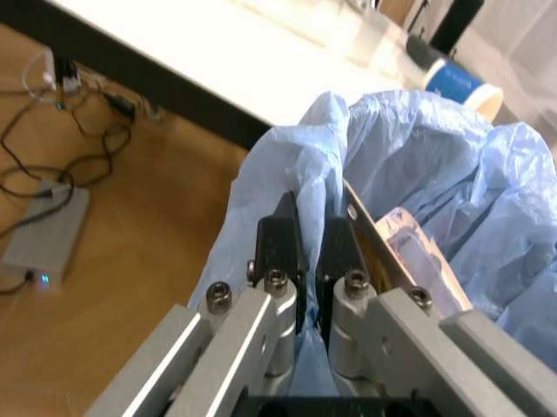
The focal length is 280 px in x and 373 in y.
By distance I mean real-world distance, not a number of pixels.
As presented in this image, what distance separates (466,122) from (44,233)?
1061mm

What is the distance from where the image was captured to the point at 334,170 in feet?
0.389

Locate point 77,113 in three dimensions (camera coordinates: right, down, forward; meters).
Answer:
(-0.834, -0.302, 1.169)

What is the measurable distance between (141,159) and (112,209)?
238mm

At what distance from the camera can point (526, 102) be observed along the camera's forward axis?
1254 mm

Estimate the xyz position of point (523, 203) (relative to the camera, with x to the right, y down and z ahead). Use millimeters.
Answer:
(158, -3, 179)

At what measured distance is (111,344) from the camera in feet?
2.654

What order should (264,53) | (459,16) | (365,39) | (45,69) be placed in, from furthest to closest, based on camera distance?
(45,69)
(459,16)
(365,39)
(264,53)

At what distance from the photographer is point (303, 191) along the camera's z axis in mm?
111

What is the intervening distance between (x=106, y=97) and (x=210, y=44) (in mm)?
1234

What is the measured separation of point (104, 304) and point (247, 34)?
79.7cm

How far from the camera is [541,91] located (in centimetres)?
120.7

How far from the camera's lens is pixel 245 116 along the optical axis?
0.271 meters

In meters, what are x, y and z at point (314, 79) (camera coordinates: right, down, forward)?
(0.050, -0.130, 0.376)

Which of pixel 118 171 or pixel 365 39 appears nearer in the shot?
pixel 365 39

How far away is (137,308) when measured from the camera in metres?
0.889

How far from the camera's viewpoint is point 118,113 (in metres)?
1.265

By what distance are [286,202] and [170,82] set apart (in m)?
0.194

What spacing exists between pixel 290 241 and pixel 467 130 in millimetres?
158

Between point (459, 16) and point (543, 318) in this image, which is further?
point (459, 16)

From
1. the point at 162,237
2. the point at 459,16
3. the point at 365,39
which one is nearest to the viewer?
the point at 365,39

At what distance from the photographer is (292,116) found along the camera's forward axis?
0.299 meters

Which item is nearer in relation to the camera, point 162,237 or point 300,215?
point 300,215
